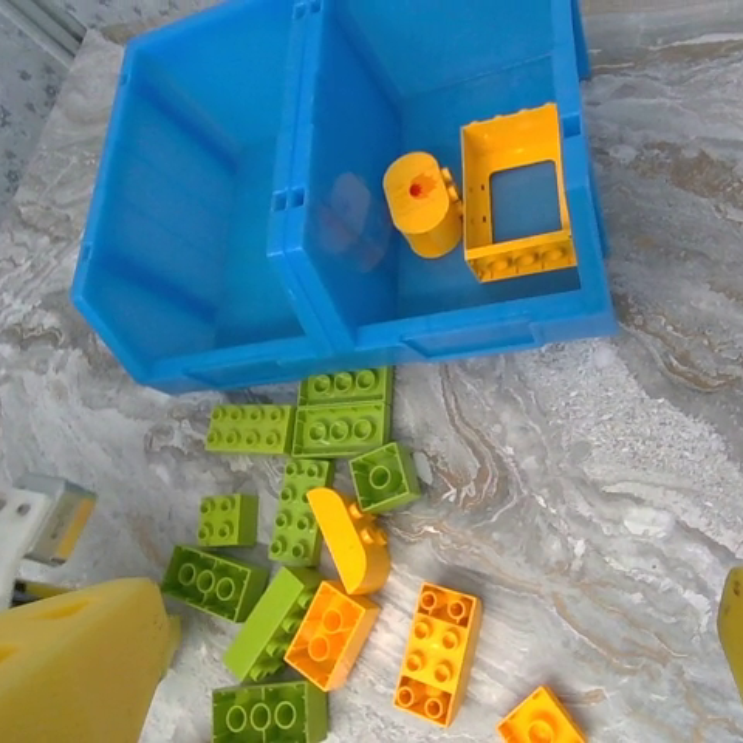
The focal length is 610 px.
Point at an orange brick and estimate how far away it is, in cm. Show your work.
Pixel: (338, 619)
Edge pixels: (309, 679), (351, 596)
Apparent size = √((351 − 309)² + (679 − 596)²) = 93 px
True size ≈ 4.8 cm
Depth = focal length × true size ÷ apparent size = 610 × 4.8 ÷ 93 = 31.5 cm
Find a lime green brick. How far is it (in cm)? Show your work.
Pixel: (259, 646)
Edge pixels: (254, 610), (293, 635)
Apparent size = √((293 − 254)² + (635 − 610)²) = 46 px
True size ≈ 2.6 cm
Depth = focal length × true size ÷ apparent size = 610 × 2.6 ÷ 46 = 34.5 cm
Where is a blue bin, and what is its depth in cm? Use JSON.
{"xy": [245, 262], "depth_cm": 46.6}
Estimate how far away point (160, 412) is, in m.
0.456
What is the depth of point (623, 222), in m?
0.365
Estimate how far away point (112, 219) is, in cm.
38.1
